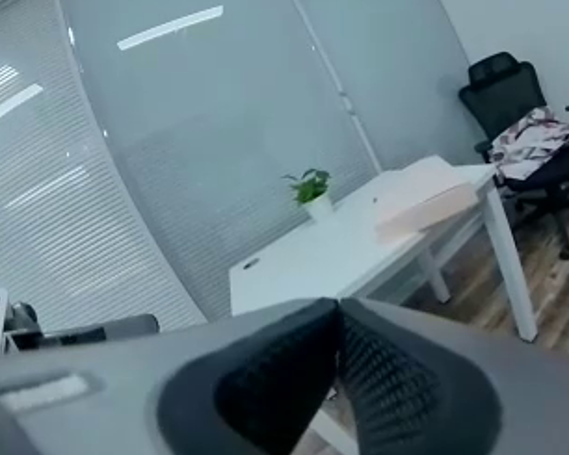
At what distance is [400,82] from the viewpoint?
1.344m

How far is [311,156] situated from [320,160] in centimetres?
5.1

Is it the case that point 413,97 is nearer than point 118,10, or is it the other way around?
point 118,10

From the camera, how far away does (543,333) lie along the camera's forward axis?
82.9 cm

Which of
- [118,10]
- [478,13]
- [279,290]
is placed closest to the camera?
[279,290]

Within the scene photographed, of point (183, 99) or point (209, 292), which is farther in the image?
point (209, 292)

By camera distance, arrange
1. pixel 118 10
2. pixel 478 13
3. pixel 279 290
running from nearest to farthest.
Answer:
pixel 279 290 → pixel 118 10 → pixel 478 13

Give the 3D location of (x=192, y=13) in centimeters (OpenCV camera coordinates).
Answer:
(-46.9, -94.1, 104.7)

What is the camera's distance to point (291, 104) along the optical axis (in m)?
1.232

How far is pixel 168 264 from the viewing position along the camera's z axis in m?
1.208

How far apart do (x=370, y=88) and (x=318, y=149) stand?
461 mm

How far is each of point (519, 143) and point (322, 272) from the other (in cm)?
134.6

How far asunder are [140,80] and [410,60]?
1.445 m

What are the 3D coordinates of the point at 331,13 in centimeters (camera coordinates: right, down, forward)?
(21.5, -111.4, 118.4)

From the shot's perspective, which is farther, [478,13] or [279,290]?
[478,13]

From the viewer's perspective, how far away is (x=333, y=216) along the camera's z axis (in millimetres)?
1030

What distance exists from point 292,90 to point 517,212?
1666 millimetres

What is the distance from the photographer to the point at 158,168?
114.7cm

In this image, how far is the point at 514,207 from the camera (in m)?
1.564

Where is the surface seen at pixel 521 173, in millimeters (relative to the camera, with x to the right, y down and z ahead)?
(1071, -196, 986)

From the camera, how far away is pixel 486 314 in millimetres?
1102

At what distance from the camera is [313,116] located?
126.6cm

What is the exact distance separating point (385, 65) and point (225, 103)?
90.4cm
